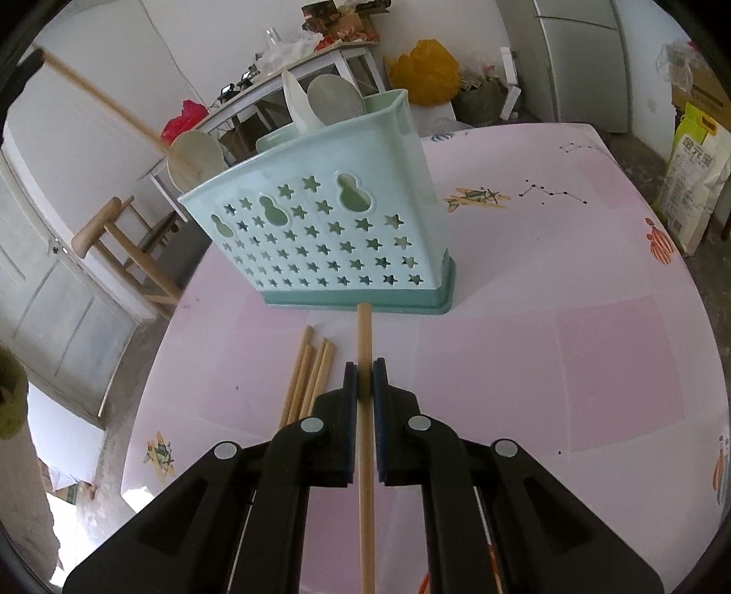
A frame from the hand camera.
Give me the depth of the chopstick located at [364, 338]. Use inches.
approx. 5.3 inches
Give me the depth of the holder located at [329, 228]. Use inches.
approx. 6.6 inches
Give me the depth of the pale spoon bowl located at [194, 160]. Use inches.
approx. 6.8 inches
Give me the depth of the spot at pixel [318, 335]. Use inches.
approx. 9.1 inches
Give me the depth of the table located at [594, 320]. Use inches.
approx. 5.6 inches
